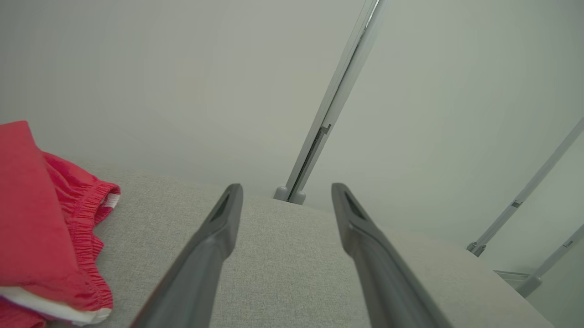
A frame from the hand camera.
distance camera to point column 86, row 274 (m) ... 0.17
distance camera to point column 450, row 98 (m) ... 0.75
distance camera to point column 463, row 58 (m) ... 0.69
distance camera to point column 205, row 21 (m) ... 0.55
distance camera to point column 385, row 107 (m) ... 0.73
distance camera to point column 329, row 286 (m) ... 0.30
